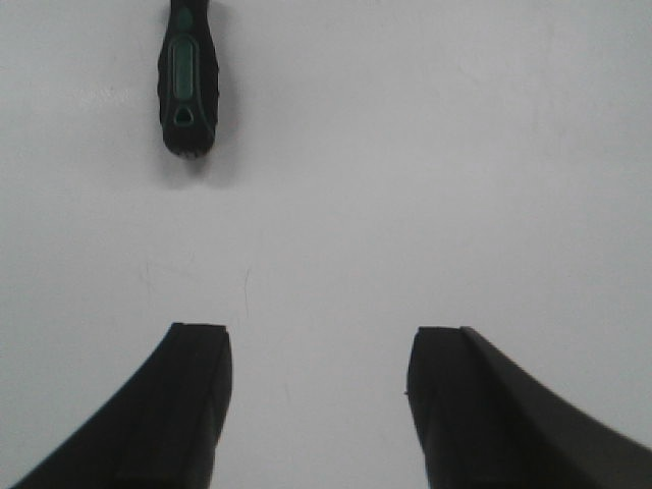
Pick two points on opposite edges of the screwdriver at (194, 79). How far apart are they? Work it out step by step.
Actual span ≈ 3.2 cm
Edge pixels: (158, 79), (217, 79)
Apparent span = 217 - 158 = 59 px
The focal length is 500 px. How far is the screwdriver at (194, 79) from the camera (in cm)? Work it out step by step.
Distance from the camera = focal length · actual span / apparent span = 500 · 3.2 / 59 = 27.1 cm
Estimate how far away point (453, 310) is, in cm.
26.3
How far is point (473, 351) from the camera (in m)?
0.10
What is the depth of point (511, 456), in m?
0.08
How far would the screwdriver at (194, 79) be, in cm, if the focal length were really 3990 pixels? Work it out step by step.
Distance from the camera = focal length · actual span / apparent span = 3990 · 3.2 / 59 = 216.4 cm
